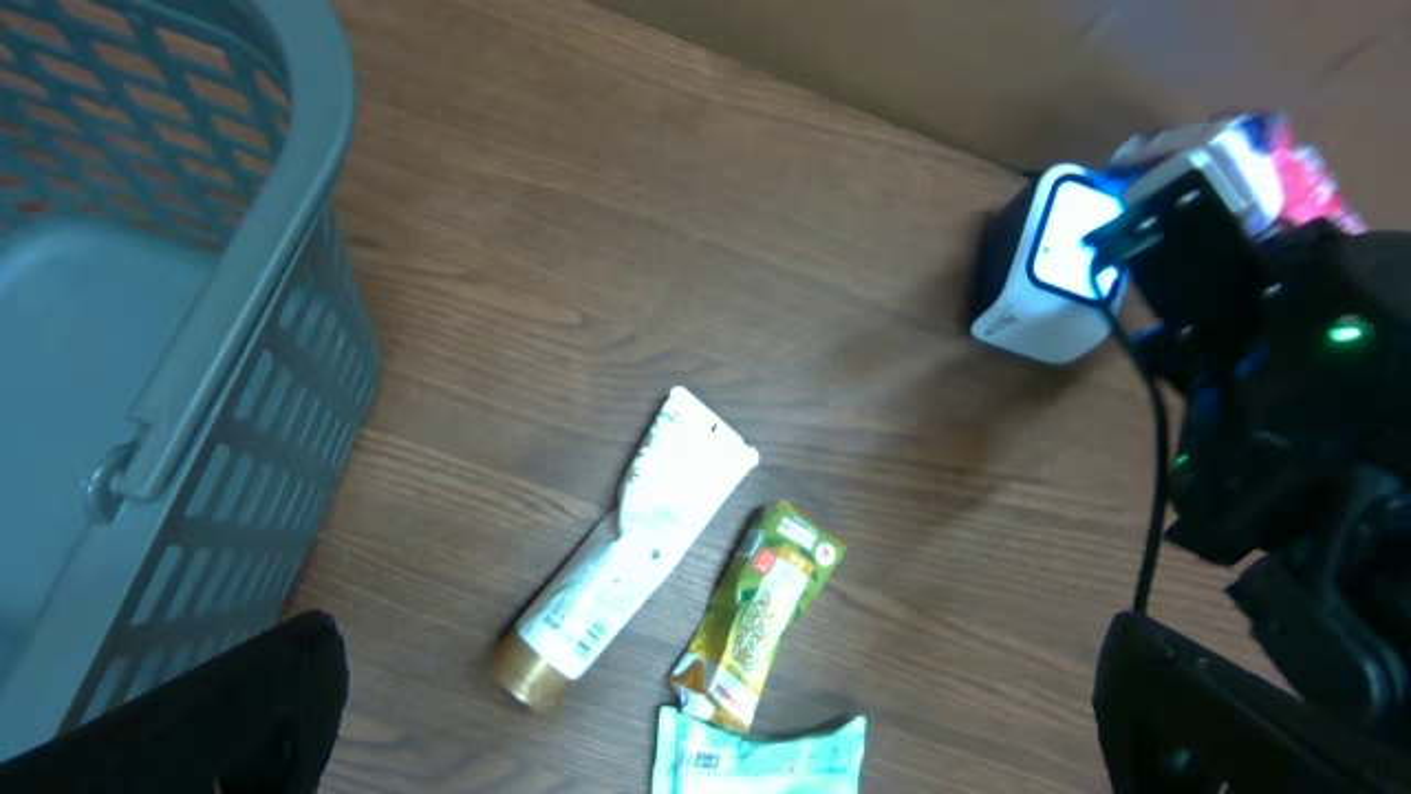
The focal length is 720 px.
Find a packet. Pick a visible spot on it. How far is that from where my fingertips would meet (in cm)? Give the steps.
Where the fingertips would meet: at (702, 653), depth: about 9.5 cm
Packet: at (785, 561), depth: about 44.0 cm
Forward = object depth - fingertip depth = 44.0 - 9.5 = 34.5 cm
Right of the fingertips: about 4.8 cm
Down from the fingertips: about 6.6 cm
Total distance = sqrt(forward^2 + right^2 + down^2) = sqrt(34.5^2 + 4.8^2 + 6.6^2) = 35.5 cm
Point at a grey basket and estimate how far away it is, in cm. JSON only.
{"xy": [188, 345], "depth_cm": 19.0}
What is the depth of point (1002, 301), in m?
0.516
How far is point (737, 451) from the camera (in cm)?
48.1
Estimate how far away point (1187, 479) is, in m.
0.293
